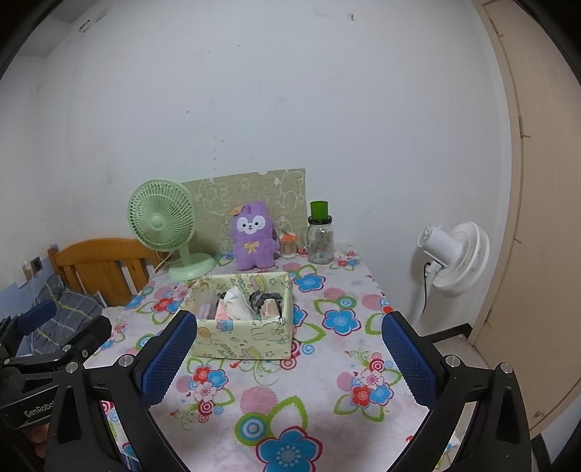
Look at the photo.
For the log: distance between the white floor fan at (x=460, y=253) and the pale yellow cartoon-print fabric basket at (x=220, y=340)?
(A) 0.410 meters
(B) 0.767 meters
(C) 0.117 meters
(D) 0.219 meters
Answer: B
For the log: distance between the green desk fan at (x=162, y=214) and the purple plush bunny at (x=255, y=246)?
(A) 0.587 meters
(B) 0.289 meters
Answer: B
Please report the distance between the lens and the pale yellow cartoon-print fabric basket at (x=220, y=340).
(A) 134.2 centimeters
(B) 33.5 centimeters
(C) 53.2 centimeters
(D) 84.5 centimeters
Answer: B
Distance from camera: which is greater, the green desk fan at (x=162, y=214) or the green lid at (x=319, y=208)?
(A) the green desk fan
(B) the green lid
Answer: B
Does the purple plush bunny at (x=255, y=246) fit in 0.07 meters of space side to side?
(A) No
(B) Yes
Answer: A
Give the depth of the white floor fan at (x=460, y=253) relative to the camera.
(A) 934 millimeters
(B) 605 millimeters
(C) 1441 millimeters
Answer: B
